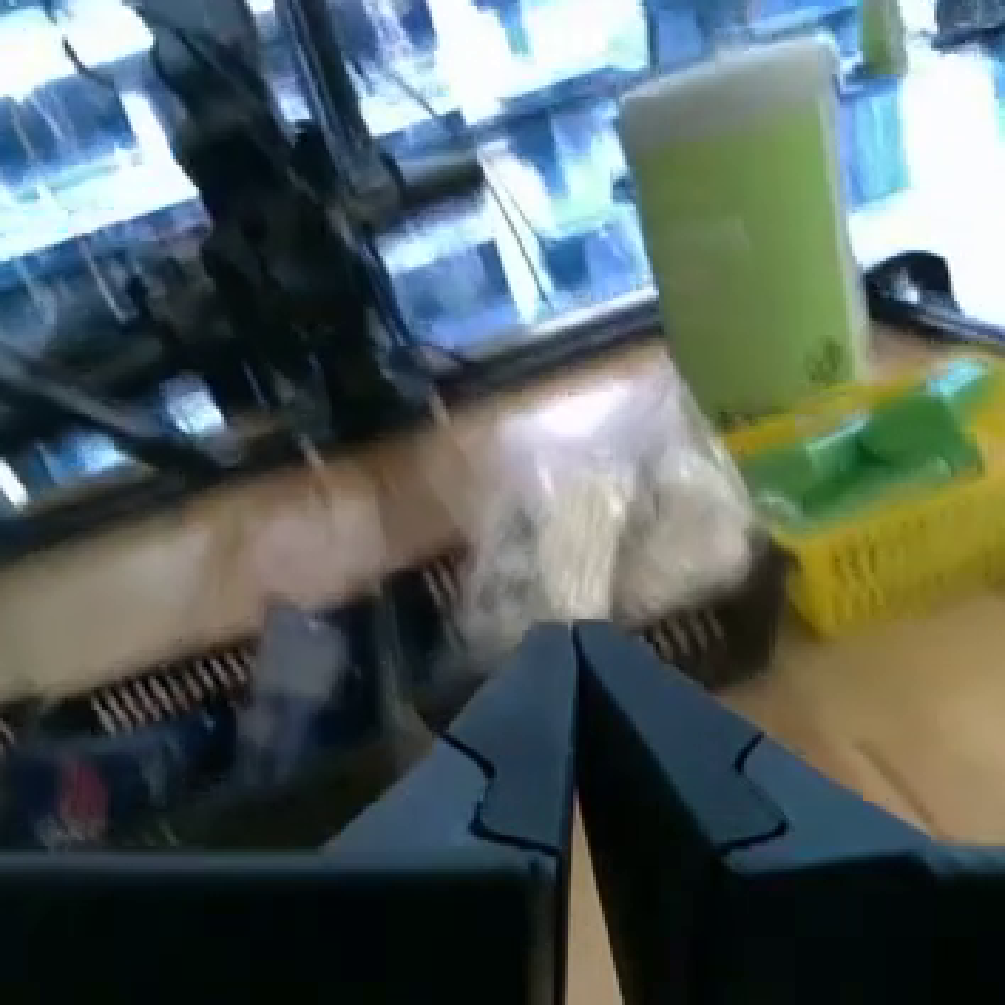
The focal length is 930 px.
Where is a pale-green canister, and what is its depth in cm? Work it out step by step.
Pixel: (748, 225)
Endpoints: (647, 257), (843, 212)
Size in pixels = √((843 - 647)² + (257 - 212)²) = 201 px
True size ≈ 9.8 cm
Depth = focal length × true size / size in pixels = 930 × 9.8 / 201 = 45.3 cm
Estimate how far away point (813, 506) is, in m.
0.367
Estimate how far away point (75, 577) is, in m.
0.672
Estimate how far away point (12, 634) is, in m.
0.610
